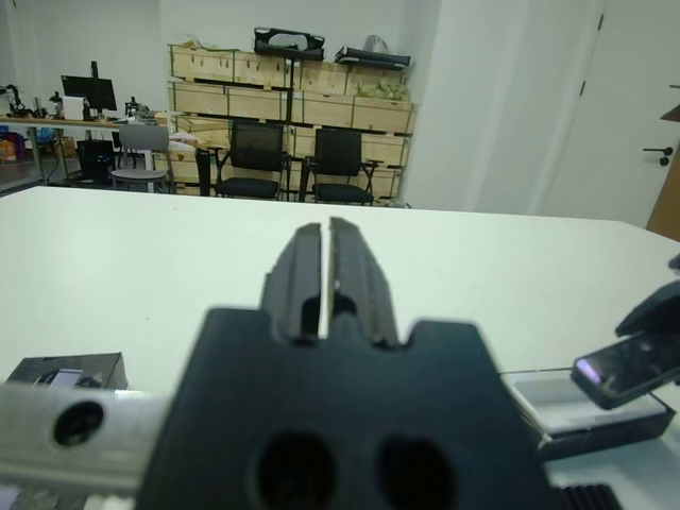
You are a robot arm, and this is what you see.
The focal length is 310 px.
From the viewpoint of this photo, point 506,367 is 0.27 m away.
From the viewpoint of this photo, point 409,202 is 2.44 m away.
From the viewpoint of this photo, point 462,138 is 2.26 m away.
